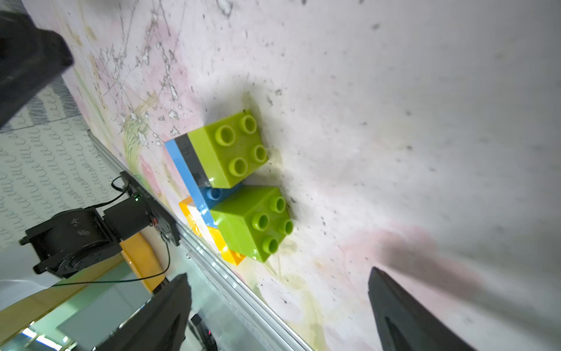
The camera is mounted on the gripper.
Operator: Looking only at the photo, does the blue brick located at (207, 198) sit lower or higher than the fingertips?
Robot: Higher
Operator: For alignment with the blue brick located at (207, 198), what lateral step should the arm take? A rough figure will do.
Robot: 5 cm to the left
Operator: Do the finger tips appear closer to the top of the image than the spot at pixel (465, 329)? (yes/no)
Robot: Yes
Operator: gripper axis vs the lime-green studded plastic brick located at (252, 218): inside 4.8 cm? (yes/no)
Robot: Yes
